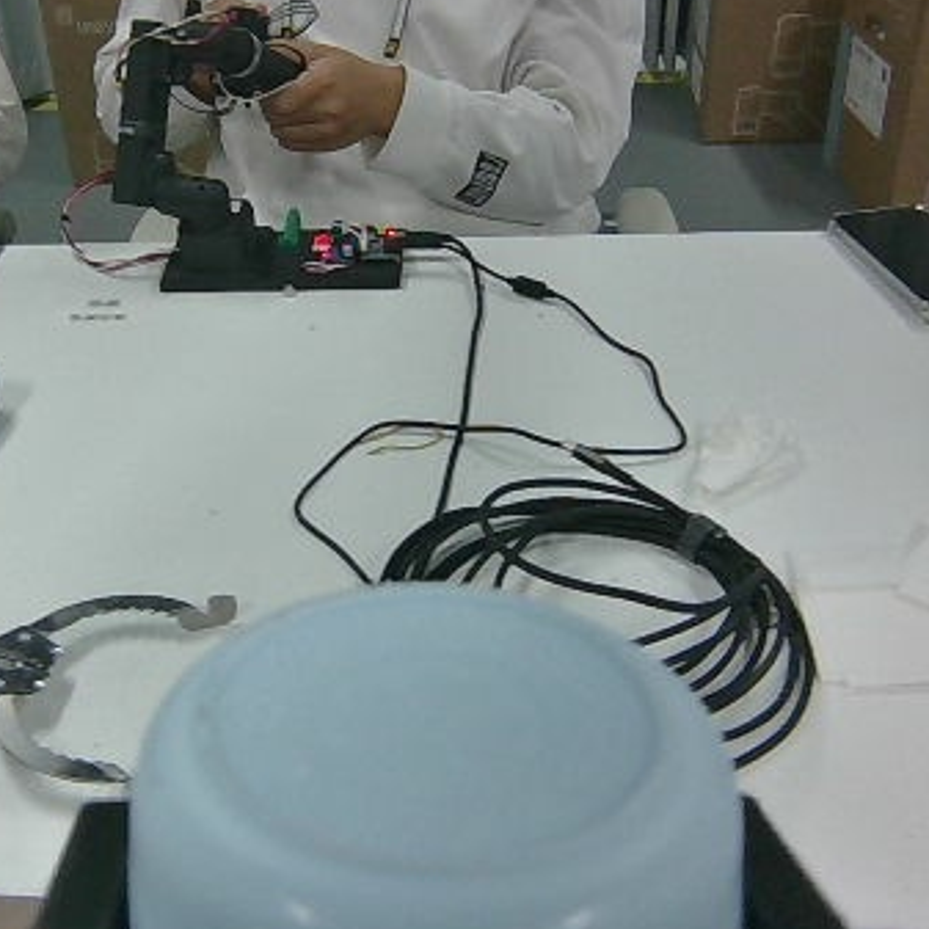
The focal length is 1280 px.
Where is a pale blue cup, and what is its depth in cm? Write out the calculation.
Pixel: (439, 817)
Edge pixels: (133, 821), (740, 821)
Apparent size = 740 - 133 = 607 px
Physical size ≈ 5.6 cm
Distance from the camera = focal length · physical size / apparent size = 1280 · 5.6 / 607 = 11.8 cm
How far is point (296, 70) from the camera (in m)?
1.121
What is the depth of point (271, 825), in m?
0.109
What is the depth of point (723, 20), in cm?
275.8
